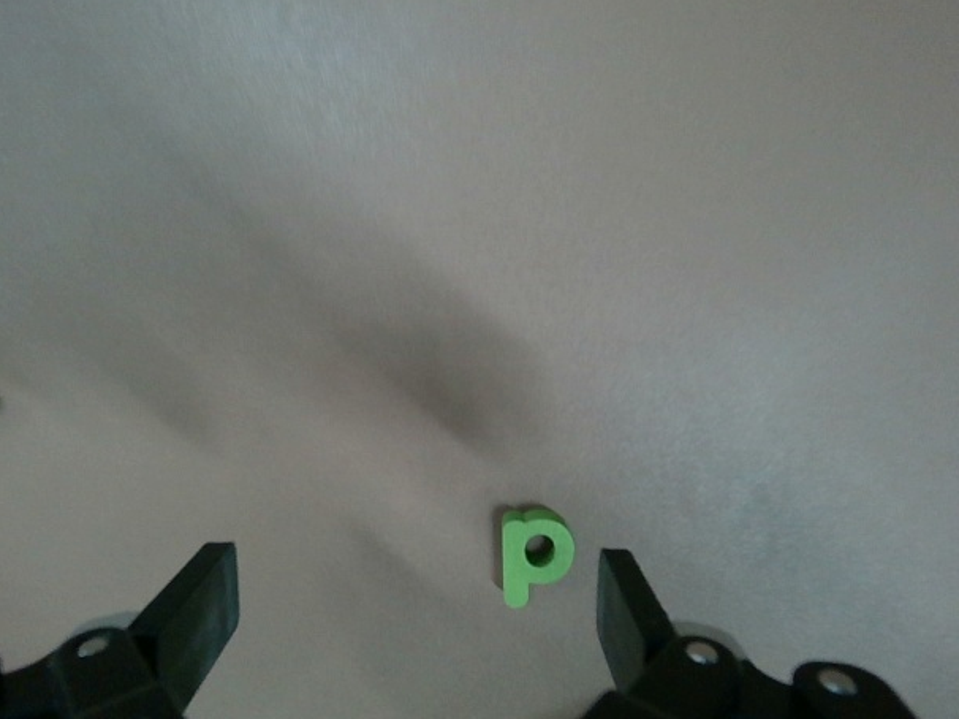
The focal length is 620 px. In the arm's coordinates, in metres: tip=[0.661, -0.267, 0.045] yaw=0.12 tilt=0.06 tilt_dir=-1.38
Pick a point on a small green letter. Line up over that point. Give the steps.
Small green letter: at (545, 564)
Going straight down, the gripper lands at: (428, 496)
Gap right in the picture ≈ 0.041 m
Gap up in the picture ≈ -0.024 m
Picture right, in the arm's axes = (cos(yaw), sin(yaw)) = (cos(0.12), sin(0.12)) = (0.993, 0.120)
Picture up, in the arm's axes = (-sin(yaw), cos(yaw)) = (-0.120, 0.993)
Move = gap right · picture right + gap up · picture up = 0.041 · (0.993, 0.120) + (-0.024) · (-0.120, 0.993) = (0.044, -0.019) m
New position = tip + move = (0.661, -0.267) + (0.044, -0.019) = (0.705, -0.286) m
Length of the move = √(0.044² + (-0.019)²) = 0.048 m
Lined up before moving (within 0.02 m)? 0.048 ≥ 0.02, so no
